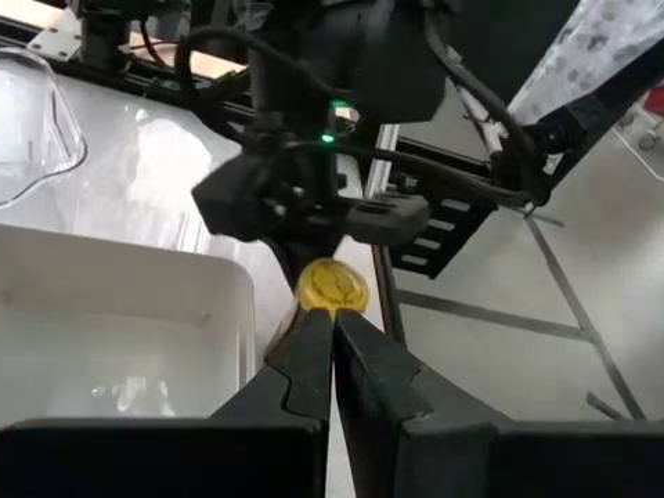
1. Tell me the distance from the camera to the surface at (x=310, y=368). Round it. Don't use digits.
seven centimetres
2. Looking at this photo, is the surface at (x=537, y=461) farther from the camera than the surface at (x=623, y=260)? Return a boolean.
false
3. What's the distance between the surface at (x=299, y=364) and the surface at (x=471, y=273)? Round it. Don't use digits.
one hundred ninety-seven centimetres
